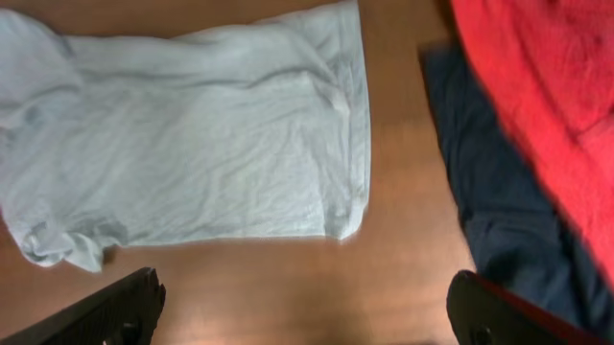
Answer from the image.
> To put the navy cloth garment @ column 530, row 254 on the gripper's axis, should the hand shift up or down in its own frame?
Down
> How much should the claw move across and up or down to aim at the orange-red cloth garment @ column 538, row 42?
10.4 inches to the right and 2.3 inches up
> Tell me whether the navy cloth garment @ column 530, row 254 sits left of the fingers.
No
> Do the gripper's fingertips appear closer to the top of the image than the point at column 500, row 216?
No
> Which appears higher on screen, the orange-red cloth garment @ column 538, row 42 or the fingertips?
The orange-red cloth garment @ column 538, row 42
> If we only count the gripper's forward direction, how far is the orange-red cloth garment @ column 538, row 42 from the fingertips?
12.2 inches
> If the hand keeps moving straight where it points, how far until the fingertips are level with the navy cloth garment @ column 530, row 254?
8.7 inches
